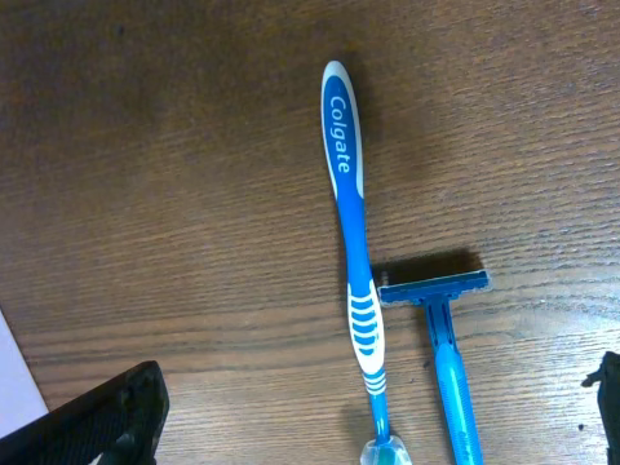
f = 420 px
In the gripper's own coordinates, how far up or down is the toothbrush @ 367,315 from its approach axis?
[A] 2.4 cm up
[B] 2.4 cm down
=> [B]
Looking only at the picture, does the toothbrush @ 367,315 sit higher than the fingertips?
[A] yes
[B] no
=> [A]
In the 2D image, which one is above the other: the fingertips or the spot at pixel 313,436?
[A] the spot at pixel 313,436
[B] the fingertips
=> [B]
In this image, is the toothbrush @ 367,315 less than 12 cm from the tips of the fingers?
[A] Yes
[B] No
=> [A]
